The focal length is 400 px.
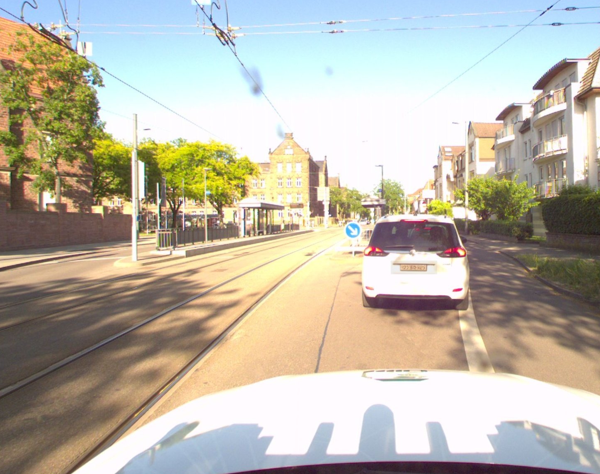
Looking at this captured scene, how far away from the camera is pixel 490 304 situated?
21.7 feet

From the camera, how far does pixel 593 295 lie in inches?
247

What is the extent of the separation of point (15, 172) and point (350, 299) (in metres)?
40.3

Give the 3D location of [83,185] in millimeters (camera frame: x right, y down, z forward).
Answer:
(-19598, -4941, 43415)

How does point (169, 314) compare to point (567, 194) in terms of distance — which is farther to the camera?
point (567, 194)

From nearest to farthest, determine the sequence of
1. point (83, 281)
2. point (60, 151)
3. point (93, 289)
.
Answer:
point (93, 289) → point (83, 281) → point (60, 151)

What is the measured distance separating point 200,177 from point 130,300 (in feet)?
159

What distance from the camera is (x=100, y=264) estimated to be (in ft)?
55.6

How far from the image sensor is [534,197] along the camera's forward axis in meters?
24.3

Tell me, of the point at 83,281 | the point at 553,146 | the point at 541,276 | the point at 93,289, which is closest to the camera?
the point at 541,276

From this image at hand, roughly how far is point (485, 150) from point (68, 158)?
41356 millimetres

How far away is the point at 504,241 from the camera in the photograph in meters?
22.2

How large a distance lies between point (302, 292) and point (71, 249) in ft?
71.8

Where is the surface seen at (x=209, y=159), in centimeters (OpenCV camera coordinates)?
(-1142, -1041, 5798)

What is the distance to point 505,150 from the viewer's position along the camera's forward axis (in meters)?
34.2

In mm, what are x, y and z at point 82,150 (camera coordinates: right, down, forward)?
(-17817, -7418, 39196)

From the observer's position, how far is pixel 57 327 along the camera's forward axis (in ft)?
23.4

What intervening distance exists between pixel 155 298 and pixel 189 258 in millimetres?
9780

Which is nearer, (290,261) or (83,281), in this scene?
(83,281)

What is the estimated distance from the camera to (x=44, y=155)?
34.8 meters

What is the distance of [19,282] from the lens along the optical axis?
41.9 feet

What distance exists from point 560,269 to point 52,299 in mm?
11609

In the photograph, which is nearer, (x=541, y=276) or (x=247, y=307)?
(x=247, y=307)
